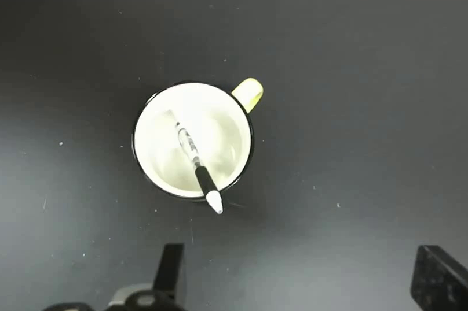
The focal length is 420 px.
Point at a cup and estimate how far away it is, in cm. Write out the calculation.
Location: (211, 108)
Opposite edges: (135, 124), (253, 144)
Apparent span = √((253 - 135)² + (144 - 124)²) = 120 px
Physical span ≈ 9.4 cm
Distance from the camera = focal length · physical span / apparent span = 420 · 9.4 / 120 = 32.9 cm
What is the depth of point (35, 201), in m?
0.415
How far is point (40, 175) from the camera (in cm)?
41.7
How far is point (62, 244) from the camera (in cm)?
41.3
